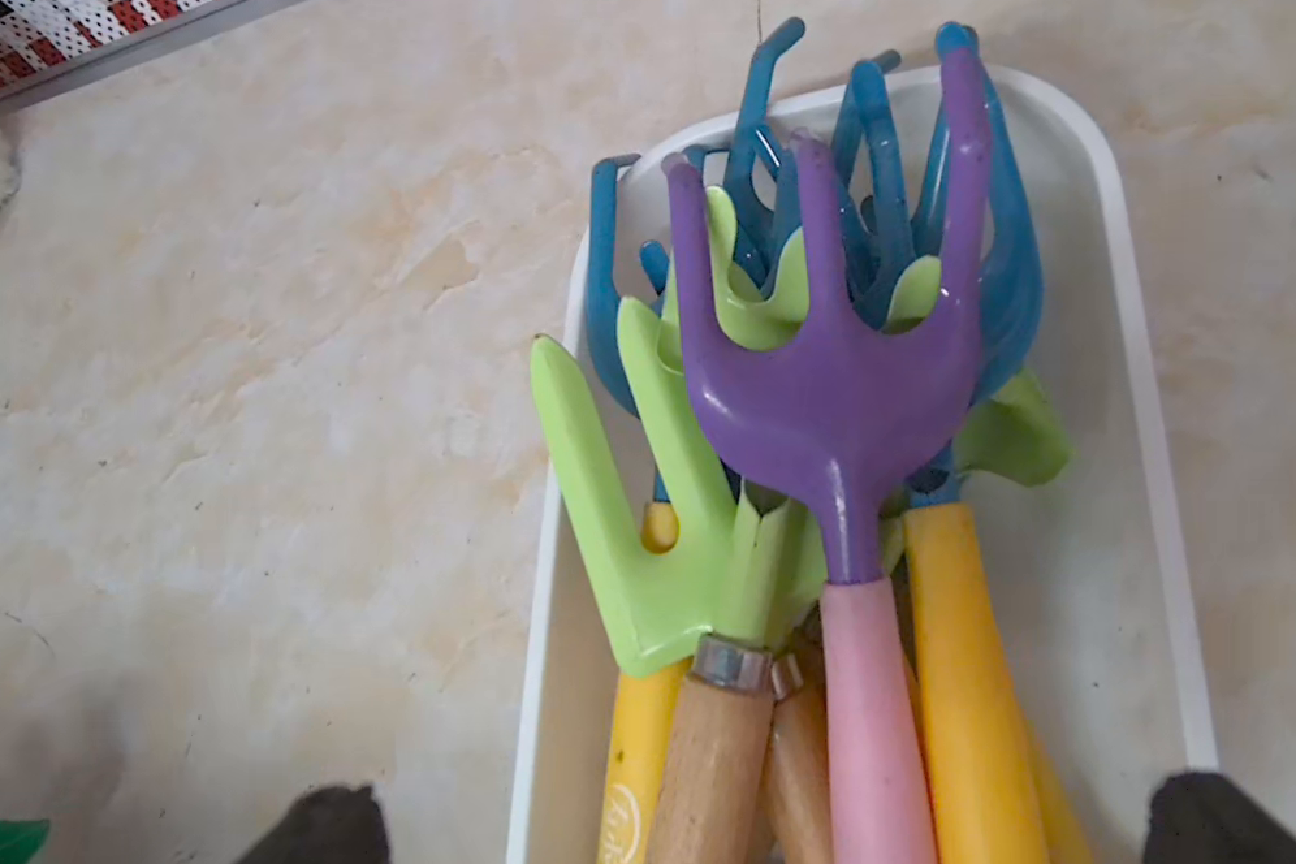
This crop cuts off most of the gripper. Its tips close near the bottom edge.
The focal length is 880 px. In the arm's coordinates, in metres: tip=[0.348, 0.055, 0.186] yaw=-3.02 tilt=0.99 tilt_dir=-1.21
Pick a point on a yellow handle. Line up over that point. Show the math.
Yellow handle: at (977, 742)
Spot straight below the gripper: (943, 850)
Gap right in the picture: about 0.010 m
Gap up in the picture: about 0.021 m
Picture right, in the arm's axes = (cos(yaw), sin(yaw)) = (cos(-3.02), sin(-3.02)) = (-0.993, -0.121)
Picture up, in the arm's axes = (-sin(yaw), cos(yaw)) = (0.121, -0.993)
Move = gap right * picture right + gap up * picture up = 0.010 * (-0.993, -0.121) + 0.021 * (0.121, -0.993) = (-0.007, -0.022) m
Goal = tip + move = (0.348, 0.055) + (-0.007, -0.022) = (0.341, 0.033) m
Length of the move = sqrt((-0.007)^2 + (-0.022)^2) = 0.023 m
Lined up before the move (within 0.02 m)? 0.023 >= 0.02, so no
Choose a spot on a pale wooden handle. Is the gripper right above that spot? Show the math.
Pale wooden handle: at (717, 731)
Spot straight below the gripper: (943, 850)
Gap right in the picture: about -0.048 m
Gap up in the picture: about 0.023 m
Picture right, in the arm's axes = (cos(yaw), sin(yaw)) = (cos(-3.02), sin(-3.02)) = (-0.993, -0.121)
Picture up, in the arm's axes = (-sin(yaw), cos(yaw)) = (0.121, -0.993)
Move = gap right * picture right + gap up * picture up = -0.048 * (-0.993, -0.121) + 0.023 * (0.121, -0.993) = (0.050, -0.017) m
Goal = tip + move = (0.348, 0.055) + (0.050, -0.017) = (0.398, 0.038) m
Length of the move = sqrt(0.050^2 + (-0.017)^2) = 0.053 m
Lined up (within 0.02 m)? 0.053 >= 0.02, so no
